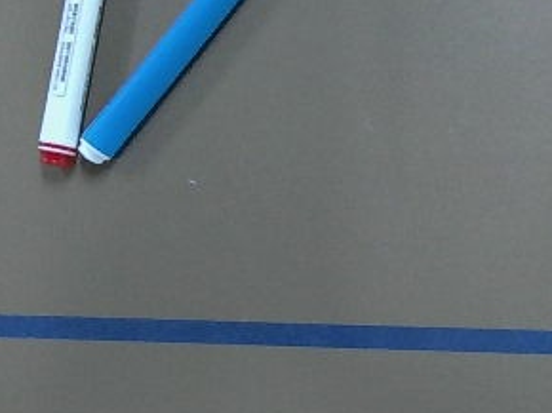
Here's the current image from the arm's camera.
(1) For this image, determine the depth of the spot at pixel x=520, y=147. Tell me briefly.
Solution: The spot at pixel x=520, y=147 sits about 0.360 m away.
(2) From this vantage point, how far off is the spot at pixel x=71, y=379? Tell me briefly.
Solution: Roughly 0.389 m.
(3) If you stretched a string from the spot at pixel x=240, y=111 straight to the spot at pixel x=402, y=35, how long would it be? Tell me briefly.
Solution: About 0.076 m apart.
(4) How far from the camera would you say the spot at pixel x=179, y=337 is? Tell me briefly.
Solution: 0.382 m, roughly.
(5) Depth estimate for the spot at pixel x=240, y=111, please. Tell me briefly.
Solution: Estimated at 0.383 m.
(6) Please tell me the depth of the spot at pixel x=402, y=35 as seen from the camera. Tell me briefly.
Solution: The depth is 0.372 m.
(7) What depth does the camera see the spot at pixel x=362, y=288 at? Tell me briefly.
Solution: It's roughly 0.369 m from the lens.
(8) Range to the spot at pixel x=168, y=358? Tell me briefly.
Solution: The camera is 0.382 m from the spot at pixel x=168, y=358.
